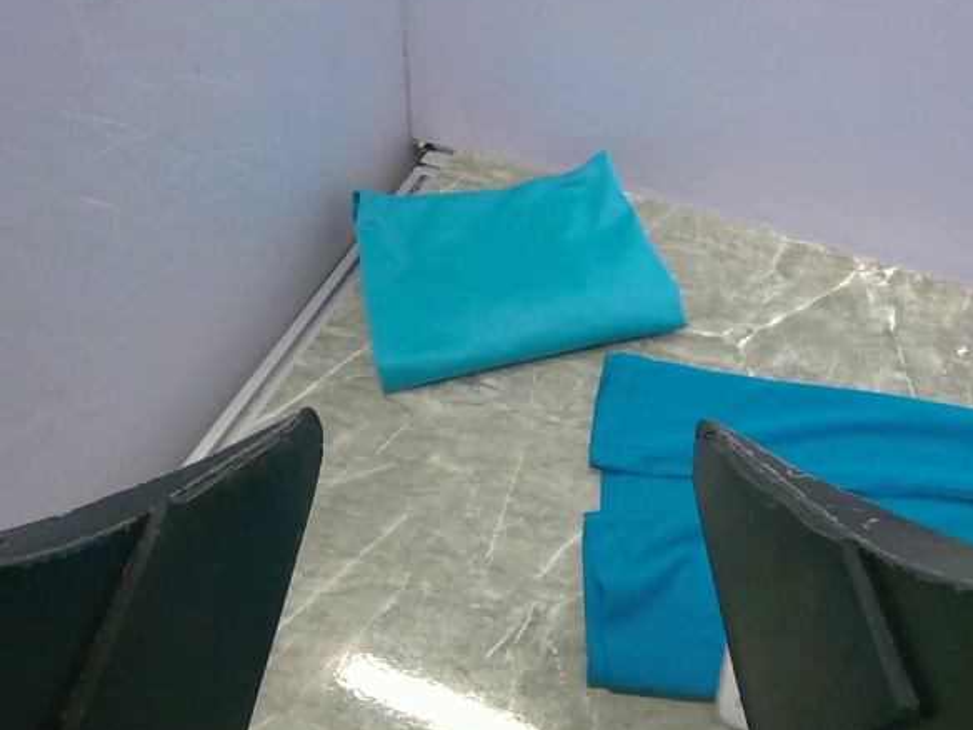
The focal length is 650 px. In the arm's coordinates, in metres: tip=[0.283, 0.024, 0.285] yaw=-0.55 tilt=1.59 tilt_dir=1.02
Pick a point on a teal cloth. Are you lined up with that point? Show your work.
Teal cloth: at (542, 267)
Going straight down, the gripper lands at: (474, 707)
Offset right in the picture ≈ 0.034 m
Offset up in the picture ≈ 0.319 m
Picture right, in the arm's axes = (cos(yaw), sin(yaw)) = (cos(-0.55), sin(-0.55)) = (0.853, -0.523)
Picture up, in the arm's axes = (-sin(yaw), cos(yaw)) = (0.523, 0.853)
Move = offset right × picture right + offset up × picture up = 0.034 × (0.853, -0.523) + 0.319 × (0.523, 0.853) = (0.196, 0.254) m
Goal = tip + move = (0.283, 0.024) + (0.196, 0.254) = (0.479, 0.278) m
Distance to move = √(0.196² + 0.254²) = 0.321 m
Lined up (within 0.02 m)? 0.321 ≥ 0.02, so no
